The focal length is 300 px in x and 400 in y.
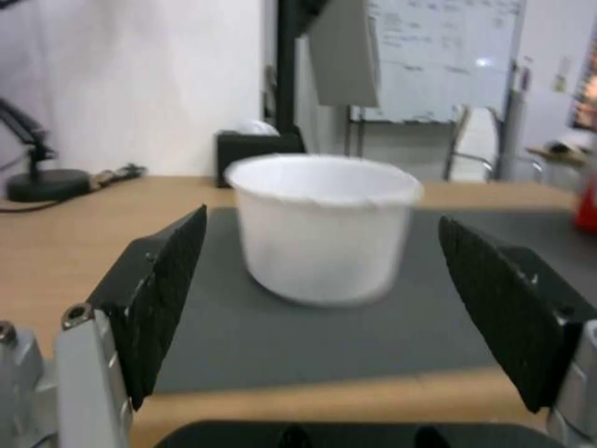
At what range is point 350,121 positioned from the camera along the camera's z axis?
9.294 ft

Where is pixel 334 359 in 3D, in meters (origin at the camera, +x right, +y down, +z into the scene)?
(0.031, 0.086, 0.256)

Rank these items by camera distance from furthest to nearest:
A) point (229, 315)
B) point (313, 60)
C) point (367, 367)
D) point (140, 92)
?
1. point (313, 60)
2. point (140, 92)
3. point (229, 315)
4. point (367, 367)

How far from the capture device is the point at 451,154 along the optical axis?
2438mm

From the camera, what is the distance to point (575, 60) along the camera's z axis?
300.6 centimetres

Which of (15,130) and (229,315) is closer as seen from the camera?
(229,315)

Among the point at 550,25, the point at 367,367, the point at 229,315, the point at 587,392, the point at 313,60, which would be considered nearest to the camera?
the point at 587,392

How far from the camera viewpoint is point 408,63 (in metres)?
2.778

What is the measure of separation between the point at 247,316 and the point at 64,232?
0.352m

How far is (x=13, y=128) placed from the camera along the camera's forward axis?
22.98 inches

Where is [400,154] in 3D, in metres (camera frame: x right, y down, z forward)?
(1.081, -0.563, 3.164)

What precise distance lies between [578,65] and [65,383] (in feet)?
14.108

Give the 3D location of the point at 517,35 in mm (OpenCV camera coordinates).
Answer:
(2106, -1366, 2864)

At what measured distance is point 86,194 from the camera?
62.8 cm

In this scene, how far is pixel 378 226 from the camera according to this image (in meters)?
0.292

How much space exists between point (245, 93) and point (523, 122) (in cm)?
326.7

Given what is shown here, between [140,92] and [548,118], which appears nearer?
[140,92]

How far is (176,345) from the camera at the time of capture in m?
0.261

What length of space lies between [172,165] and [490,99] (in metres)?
3.228

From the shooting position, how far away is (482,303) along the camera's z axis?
9.7 cm

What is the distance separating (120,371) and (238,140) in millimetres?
654

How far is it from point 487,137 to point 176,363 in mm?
2945

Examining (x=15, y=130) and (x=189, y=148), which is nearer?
(x=15, y=130)
